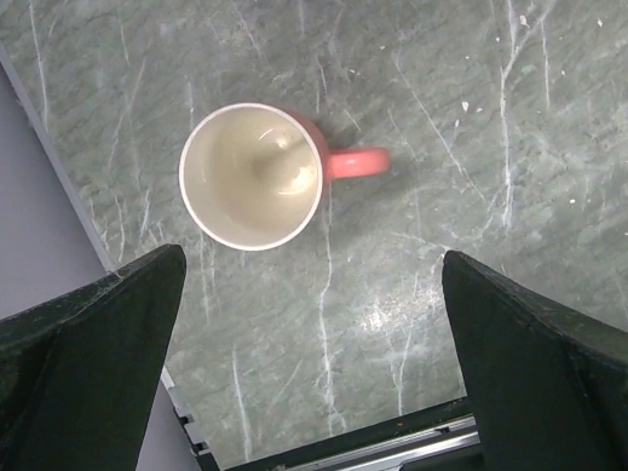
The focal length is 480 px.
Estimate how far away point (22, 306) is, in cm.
34.6
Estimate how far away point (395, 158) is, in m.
0.349
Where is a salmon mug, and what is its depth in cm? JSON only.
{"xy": [259, 165], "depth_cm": 36.2}
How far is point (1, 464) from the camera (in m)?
0.067
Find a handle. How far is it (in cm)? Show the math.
Pixel: (350, 164)
Opposite edges: (328, 165), (388, 160)
Size in the image = sqrt((388 - 328)**2 + (165 - 160)**2) = 60 px
Real size ~ 3.4 cm
Distance = focal length * real size / size in the image = 480 * 3.4 / 60 = 27.2 cm
